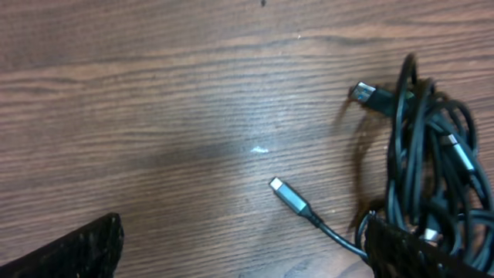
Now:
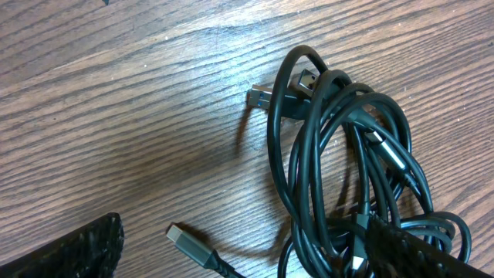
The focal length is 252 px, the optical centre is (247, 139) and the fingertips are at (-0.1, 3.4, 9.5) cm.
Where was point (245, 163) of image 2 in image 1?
[339, 141]
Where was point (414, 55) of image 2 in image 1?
[483, 87]
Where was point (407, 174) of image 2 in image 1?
[473, 176]
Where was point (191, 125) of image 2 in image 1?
[304, 103]
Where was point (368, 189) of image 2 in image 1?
[441, 181]
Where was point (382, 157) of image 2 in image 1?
[453, 159]
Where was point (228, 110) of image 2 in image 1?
[333, 98]
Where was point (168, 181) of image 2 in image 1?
[279, 141]
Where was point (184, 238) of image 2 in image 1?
[285, 189]
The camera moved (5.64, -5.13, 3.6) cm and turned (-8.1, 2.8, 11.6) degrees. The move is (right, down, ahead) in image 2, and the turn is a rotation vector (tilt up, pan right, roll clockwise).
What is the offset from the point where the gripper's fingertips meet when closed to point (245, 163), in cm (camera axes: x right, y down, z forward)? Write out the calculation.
Same point in image 1: (339, 141)
Lens distortion: small
Corrected for the turn = (339, 141) rotated by (8.1, -2.8, -11.6) degrees = (321, 88)
Disparity in x = 321 - 245 = 76 px
Pixels from centre = 321 - 247 = 74 px
Depth = (focal length * move right - pixels from centre * move ahead) / disparity = (252 * 5.64 - 74 * 3.6) / 76 = (1421.28 - 266.4) / 76 = 1154.88 / 76 = 15.2 cm
Right of the camera = (x - centre x) * depth / focal length = (245 - 247) * 15.2 / 252 = -0.1 cm
Down from the camera = (y - centre y) * depth / focal length = (163 - 139) * 15.2 / 252 = 1.4 cm
Offset = (right, down, depth) - fingertips = (-0.1, 1.4, 15.2) - (-0.1, 3.4, 9.5) = (0.0, -2.0, 5.7) cm
Would closing now pinch that exact spot? no
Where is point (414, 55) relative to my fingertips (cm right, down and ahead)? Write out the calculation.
Same point in image 1: (483, 87)
Lens distortion: small
Corrected for the turn = (483, 87) rotated by (8.1, -2.8, -11.6) degrees = (454, 5)
Disparity in y = 5 - 55 = -50 px
Pixels from centre = 5 - 139 = -134 px
Depth = (focal length * move down - pixels from centre * move ahead) / disparity = (252 * (-5.13) - (-134) * 3.6) / (-50) = (-1292.76 - (-482.4)) / (-50) = -810.36 / (-50) = 16.2 cm
Right of the camera ~ 10.9 cm
Down from the camera ~ -5.5 cm
Offset = (right, down, depth) - fingertips = (10.9, -5.5, 16.2) - (-0.1, 3.4, 9.5) = (11.0, -8.9, 6.7) cm
Would closing now pinch that exact spot? no
